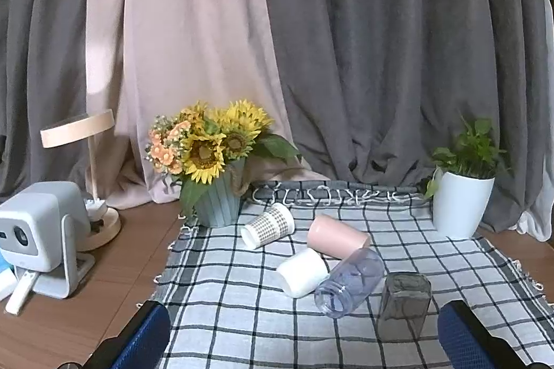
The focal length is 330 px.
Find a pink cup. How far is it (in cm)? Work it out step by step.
Location: (337, 239)
Edges: (330, 256), (345, 223)
Size in pixels = √((345 − 330)² + (256 − 223)²) = 36 px
Physical size ≈ 6.9 cm
Distance from the camera = focal length × physical size ÷ size in pixels = 330 × 6.9 ÷ 36 = 63.2 cm
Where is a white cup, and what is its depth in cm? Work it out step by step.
Location: (302, 279)
Edges: (280, 288), (324, 260)
Size in pixels = √((324 − 280)² + (288 − 260)²) = 52 px
Physical size ≈ 8.2 cm
Distance from the camera = focal length × physical size ÷ size in pixels = 330 × 8.2 ÷ 52 = 52.0 cm
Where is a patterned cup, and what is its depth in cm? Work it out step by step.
Location: (268, 225)
Edges: (242, 239), (291, 214)
Size in pixels = √((291 − 242)² + (239 − 214)²) = 55 px
Physical size ≈ 11.2 cm
Distance from the camera = focal length × physical size ÷ size in pixels = 330 × 11.2 ÷ 55 = 67.2 cm
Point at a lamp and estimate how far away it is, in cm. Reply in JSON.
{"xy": [79, 130], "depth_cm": 51.9}
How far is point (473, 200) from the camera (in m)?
0.636
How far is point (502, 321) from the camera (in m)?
0.450
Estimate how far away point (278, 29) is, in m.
0.697
